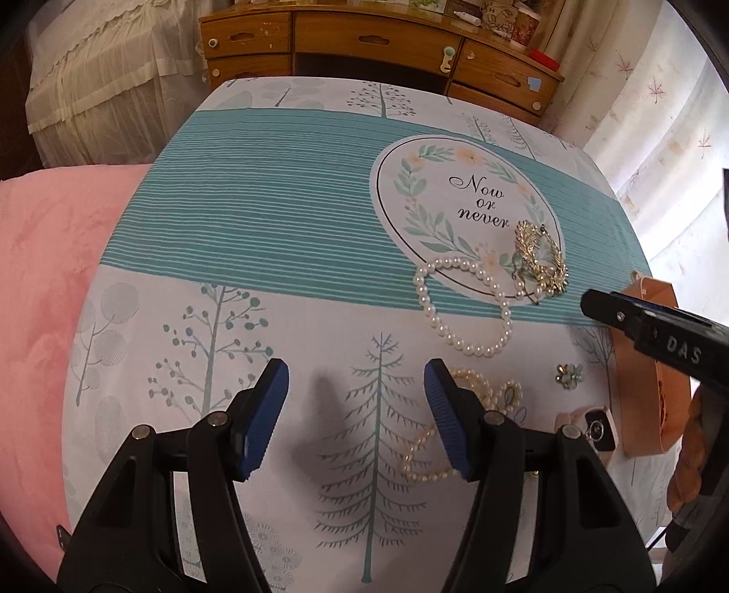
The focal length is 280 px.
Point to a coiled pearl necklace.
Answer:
(486, 393)

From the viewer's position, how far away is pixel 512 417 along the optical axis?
150mm

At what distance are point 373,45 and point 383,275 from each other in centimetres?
80.9

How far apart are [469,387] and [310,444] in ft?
0.331

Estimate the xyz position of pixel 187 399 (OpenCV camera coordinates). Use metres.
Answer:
(-0.102, 0.068, 0.135)

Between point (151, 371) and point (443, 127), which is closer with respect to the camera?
point (151, 371)

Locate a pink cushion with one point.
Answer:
[46,283]

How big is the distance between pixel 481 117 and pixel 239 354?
41.5cm

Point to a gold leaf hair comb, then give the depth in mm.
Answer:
(540, 258), 212 mm

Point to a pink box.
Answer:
[647, 365]

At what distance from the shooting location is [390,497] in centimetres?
12.4

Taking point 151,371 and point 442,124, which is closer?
point 151,371

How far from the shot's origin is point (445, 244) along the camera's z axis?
0.204 m

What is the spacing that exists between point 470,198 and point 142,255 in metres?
0.286

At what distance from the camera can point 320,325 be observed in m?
0.166

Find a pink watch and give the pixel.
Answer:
(592, 422)

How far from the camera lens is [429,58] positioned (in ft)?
1.970

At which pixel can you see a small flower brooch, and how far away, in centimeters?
[567,375], 16.2 centimeters

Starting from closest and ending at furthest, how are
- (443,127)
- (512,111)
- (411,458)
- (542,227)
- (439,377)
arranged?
(439,377) < (411,458) < (542,227) < (443,127) < (512,111)

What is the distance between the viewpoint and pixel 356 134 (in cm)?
25.7

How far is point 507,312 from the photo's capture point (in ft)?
0.585

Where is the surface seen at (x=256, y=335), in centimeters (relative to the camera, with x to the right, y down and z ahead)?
(-6.1, 3.0, 15.9)

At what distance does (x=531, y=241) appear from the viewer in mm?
202
